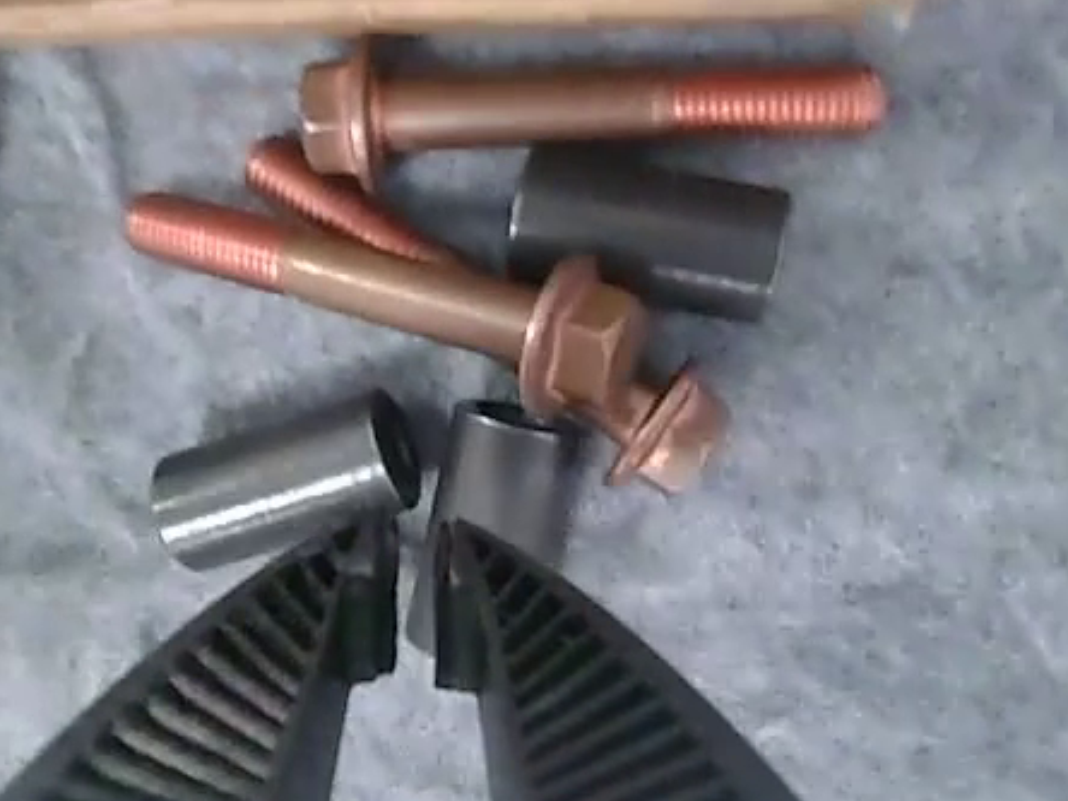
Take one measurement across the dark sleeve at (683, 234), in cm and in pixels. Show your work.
Physical size ≈ 3.4 cm
Edge pixels: (512, 198), (778, 255)
Apparent size = sqrt((778 - 512)^2 + (255 - 198)^2) = 272 px
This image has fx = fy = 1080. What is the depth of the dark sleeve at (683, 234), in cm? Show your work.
Depth = focal length * physical size / apparent size = 1080 * 3.4 / 272 = 13.5 cm
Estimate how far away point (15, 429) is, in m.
0.17
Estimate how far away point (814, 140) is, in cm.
14.9
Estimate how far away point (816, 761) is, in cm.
15.8
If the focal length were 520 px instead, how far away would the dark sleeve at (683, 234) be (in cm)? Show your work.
Depth = focal length * physical size / apparent size = 520 * 3.4 / 272 = 6.5 cm
